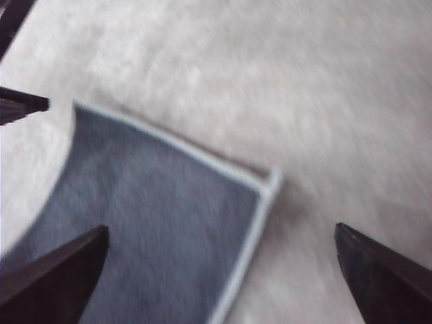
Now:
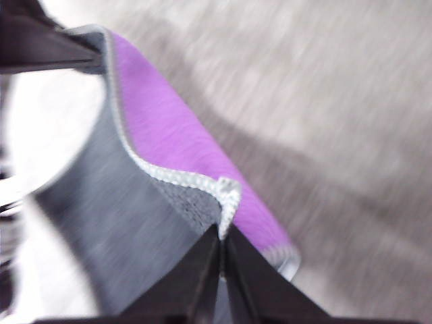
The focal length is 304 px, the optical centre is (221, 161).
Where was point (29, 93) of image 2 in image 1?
out of view
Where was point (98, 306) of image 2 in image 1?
out of view
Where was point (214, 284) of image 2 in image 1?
on the gripper
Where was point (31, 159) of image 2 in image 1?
out of view
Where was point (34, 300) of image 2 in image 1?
out of view
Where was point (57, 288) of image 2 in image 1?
out of view
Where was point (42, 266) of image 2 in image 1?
out of view
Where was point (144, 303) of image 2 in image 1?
on the gripper
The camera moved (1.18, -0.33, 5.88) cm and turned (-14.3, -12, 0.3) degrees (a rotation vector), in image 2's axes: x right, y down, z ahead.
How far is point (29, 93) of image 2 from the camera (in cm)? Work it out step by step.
Same point in image 1: out of view, so can't triangulate
Depth by eye ≈ 54.4 cm
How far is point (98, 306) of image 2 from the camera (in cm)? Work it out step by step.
Same point in image 1: out of view, so can't triangulate
Depth by eye ≈ 24.4 cm
